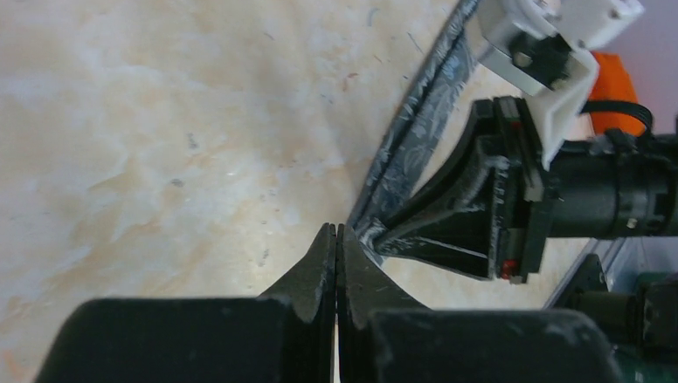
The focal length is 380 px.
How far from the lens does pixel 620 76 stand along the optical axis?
568 mm

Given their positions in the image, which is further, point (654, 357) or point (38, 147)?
point (654, 357)

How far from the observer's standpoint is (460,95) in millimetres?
369

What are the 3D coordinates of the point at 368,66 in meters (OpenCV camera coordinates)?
(0.024, -0.101, 0.303)

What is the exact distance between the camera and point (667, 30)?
545 mm

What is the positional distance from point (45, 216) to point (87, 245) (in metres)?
0.022

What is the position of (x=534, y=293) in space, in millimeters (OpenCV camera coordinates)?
(225, 118, 436)

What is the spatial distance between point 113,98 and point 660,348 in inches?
20.90

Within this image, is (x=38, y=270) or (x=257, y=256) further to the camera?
(x=257, y=256)

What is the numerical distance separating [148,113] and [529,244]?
217mm

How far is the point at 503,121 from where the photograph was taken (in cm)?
19.9

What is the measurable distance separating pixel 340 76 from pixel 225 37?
0.293 feet

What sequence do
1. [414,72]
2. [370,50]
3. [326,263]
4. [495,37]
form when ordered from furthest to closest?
[414,72] > [370,50] > [495,37] > [326,263]

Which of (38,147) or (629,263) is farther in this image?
(629,263)

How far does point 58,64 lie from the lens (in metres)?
0.178

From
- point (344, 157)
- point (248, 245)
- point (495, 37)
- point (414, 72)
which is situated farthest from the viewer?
point (414, 72)

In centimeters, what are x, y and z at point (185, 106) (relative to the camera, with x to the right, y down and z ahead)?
(-8.7, -4.8, 21.3)

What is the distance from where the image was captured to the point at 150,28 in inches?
8.05

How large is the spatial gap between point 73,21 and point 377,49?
210 mm

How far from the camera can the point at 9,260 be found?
6.38 inches

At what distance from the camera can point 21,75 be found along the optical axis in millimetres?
169

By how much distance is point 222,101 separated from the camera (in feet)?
0.742

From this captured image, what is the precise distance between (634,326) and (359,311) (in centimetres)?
49.2
